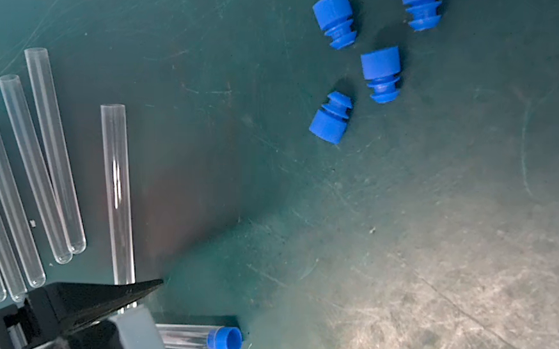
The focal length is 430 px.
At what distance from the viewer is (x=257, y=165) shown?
24.1 centimetres

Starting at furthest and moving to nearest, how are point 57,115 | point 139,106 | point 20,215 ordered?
point 20,215 > point 57,115 > point 139,106

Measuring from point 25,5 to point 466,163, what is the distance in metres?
0.34

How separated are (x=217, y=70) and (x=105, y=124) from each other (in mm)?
109

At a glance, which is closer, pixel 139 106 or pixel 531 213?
pixel 531 213

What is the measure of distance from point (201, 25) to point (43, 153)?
7.84 inches

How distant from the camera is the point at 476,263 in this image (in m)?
0.19

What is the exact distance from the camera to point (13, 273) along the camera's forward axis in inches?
16.52

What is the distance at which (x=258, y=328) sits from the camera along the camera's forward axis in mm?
260

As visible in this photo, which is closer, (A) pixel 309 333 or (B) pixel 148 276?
(A) pixel 309 333

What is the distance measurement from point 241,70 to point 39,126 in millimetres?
213

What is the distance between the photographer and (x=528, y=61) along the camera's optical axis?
0.17 m

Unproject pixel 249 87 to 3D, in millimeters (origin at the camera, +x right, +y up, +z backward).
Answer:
(-16, 44, -236)

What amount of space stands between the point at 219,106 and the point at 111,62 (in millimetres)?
96

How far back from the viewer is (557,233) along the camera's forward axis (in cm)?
16.9

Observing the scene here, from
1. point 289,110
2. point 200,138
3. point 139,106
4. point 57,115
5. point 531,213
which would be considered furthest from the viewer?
point 57,115

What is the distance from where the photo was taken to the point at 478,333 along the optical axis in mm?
190

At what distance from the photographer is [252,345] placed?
265 mm

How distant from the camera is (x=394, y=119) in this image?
197mm

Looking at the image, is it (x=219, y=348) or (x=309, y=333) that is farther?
(x=219, y=348)

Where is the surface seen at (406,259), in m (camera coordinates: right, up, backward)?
(0.060, -0.038, -0.203)

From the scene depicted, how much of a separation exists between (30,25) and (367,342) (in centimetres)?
32.7

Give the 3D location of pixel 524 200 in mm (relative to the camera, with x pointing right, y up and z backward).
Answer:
(98, -10, -173)
